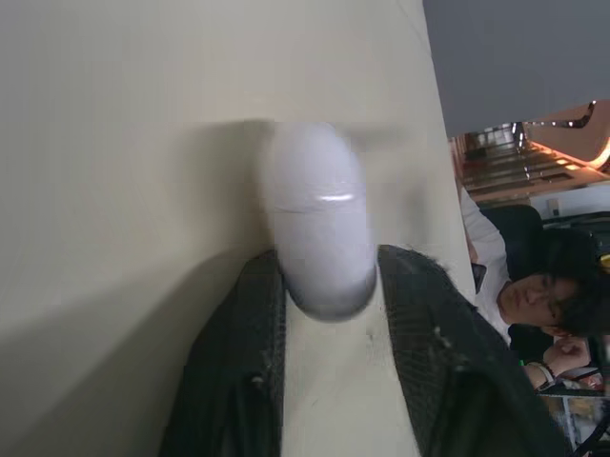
the spot at (x=117, y=189) distance from viewpoint:
2.6 inches
Euclidean distance the spot at (x=441, y=335) to the spot at (x=117, y=189):
2.4 inches
the spot at (x=441, y=335) depth estimate:
2.5 inches
